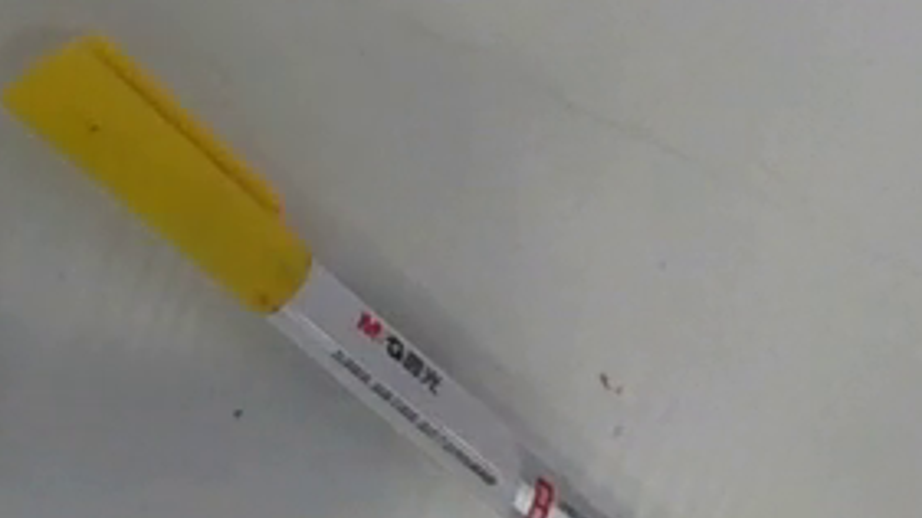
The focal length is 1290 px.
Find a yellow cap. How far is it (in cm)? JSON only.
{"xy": [80, 96], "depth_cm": 15.0}
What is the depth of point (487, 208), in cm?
17.8
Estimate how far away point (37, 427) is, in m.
0.17
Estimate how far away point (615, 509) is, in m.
0.20
